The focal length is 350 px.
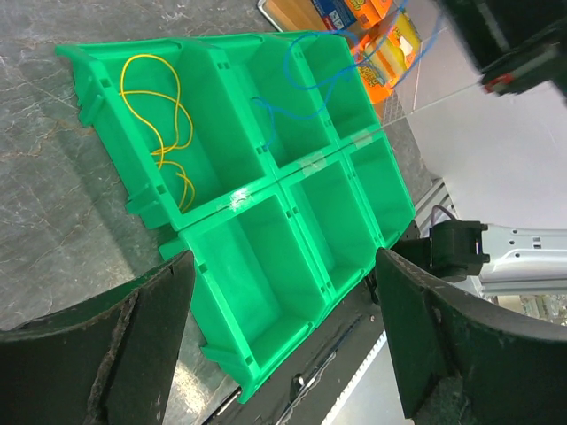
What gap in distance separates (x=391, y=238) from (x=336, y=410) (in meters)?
0.256

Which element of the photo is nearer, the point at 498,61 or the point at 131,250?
the point at 498,61

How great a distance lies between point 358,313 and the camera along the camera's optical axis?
0.516 m

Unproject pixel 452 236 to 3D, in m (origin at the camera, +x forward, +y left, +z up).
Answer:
(0.503, -0.237, -0.034)

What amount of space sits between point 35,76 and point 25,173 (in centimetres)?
8.8

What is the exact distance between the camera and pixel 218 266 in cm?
37.7

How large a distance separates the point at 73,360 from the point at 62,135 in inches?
11.83

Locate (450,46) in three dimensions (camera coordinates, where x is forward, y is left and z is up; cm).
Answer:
(67.5, -31.7, 32.8)

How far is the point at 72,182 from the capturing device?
0.984ft

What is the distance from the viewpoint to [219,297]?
28.5cm

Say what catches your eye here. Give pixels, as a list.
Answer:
- thin blue cable (302, 87)

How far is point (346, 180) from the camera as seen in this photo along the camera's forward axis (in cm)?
43.4

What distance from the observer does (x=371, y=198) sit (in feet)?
1.855

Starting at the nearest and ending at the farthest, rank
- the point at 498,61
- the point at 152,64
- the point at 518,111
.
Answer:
the point at 498,61
the point at 152,64
the point at 518,111

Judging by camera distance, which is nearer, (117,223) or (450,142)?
(117,223)

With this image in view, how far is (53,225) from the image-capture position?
0.934 feet

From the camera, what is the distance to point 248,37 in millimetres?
420

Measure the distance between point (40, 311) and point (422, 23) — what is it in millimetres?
769
